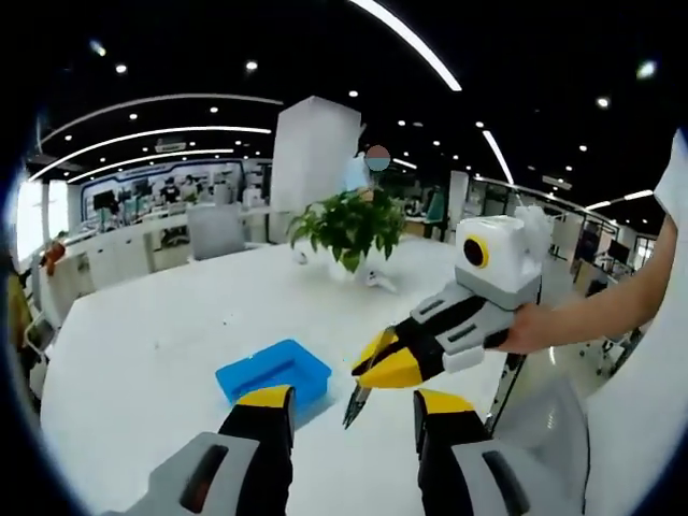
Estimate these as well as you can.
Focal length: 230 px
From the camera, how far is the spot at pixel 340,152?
around 3040 millimetres

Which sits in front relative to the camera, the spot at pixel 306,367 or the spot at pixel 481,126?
the spot at pixel 306,367

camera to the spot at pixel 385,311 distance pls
around 650 millimetres

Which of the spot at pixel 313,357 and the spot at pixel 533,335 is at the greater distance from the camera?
the spot at pixel 313,357

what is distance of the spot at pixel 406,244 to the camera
around 1446 millimetres

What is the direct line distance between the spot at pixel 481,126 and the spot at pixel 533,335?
around 4742 millimetres

